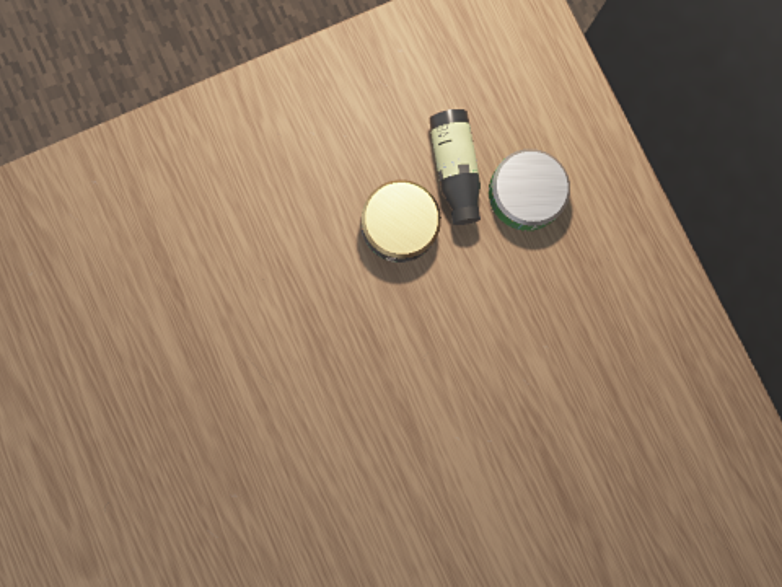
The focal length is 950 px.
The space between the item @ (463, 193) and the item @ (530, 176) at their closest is 1.1 centimeters.
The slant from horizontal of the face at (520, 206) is 0°.
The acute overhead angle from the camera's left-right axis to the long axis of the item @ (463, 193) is 81°.
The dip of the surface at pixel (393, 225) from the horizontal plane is 0°.
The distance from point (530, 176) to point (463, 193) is 7.6 centimeters.
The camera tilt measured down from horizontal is 81°.
